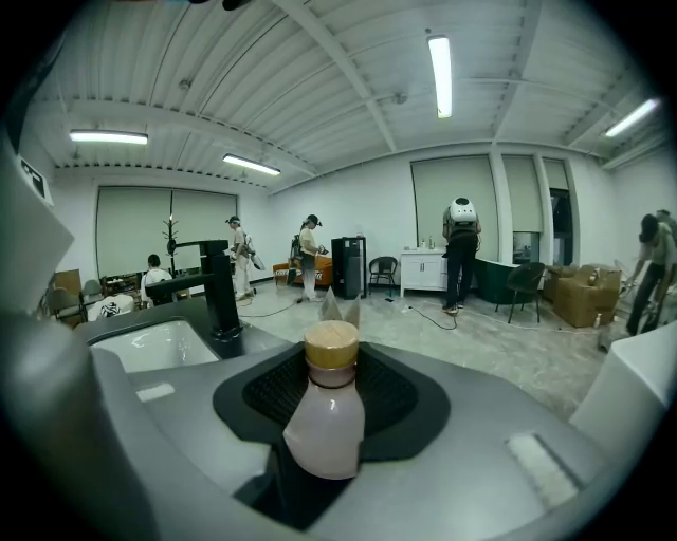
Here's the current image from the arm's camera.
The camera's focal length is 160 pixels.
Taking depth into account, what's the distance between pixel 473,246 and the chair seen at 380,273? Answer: 1.60 meters
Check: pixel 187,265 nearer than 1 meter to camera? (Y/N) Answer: N
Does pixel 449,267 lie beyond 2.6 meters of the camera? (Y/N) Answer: N
